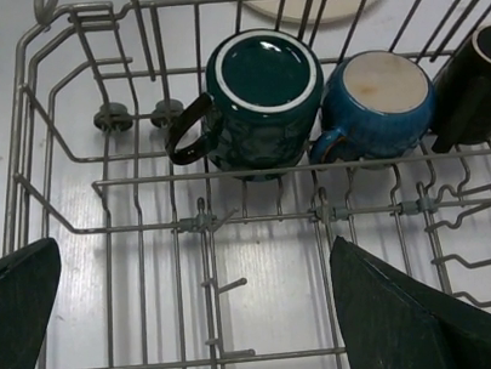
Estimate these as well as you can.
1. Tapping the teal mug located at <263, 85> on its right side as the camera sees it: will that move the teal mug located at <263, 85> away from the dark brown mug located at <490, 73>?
yes
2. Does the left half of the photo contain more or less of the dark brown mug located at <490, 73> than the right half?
less
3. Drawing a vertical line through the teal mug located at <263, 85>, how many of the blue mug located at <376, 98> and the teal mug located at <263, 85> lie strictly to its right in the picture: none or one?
one
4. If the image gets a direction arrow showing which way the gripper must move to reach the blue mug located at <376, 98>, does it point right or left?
right
